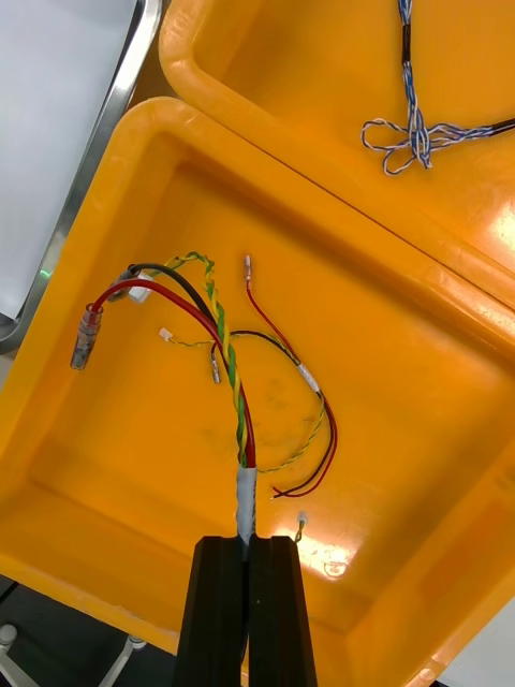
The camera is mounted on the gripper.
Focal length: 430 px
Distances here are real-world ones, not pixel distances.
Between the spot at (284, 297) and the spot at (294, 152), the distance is 4.0 inches.
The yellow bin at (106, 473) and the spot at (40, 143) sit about 9.2 inches from each other.
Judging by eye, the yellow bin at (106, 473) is 12.8 inches from the camera.
